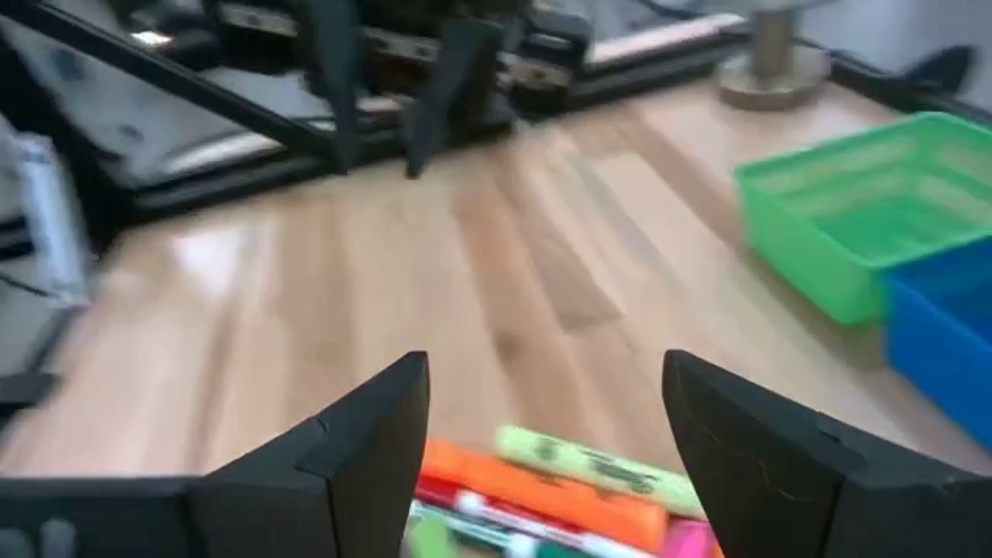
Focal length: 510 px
**Question:** How far away from the viewer does the blue plastic basket at (938, 343) sit? Roughly is fine. Tell me briefly.
**Answer:** Close to 221 millimeters.

**Question:** Looking at the image, is the orange-capped pen at (625, 518) situated on the gripper's left or right? Tell me briefly.
**Answer:** Pretty sure it's right.

**Question:** How far away does the pink marker at (690, 535) sit from the point where this was shot? Roughly is fine. Tell me briefly.
**Answer:** 210 millimeters.

**Question:** How far left or right of the fingertips is the blue plastic basket at (938, 343)? Roughly is fine. Tell me briefly.
**Answer:** Should be 184 millimeters right.

**Question:** Relative to my fingertips, how far to the side is the pink marker at (690, 535)? Roughly is fine. Tell me briefly.
**Answer:** For the pink marker at (690, 535): 70 millimeters right.

**Question:** Up or down, going by the wrist camera, to point the end effector at the orange-capped pen at (625, 518)? Tell me briefly.
**Answer:** That's a move down.

**Question:** how far in front of the tool tip is the orange-capped pen at (625, 518), along the approach
Roughly is fine. Tell me briefly.
**Answer:** 70 millimeters more.

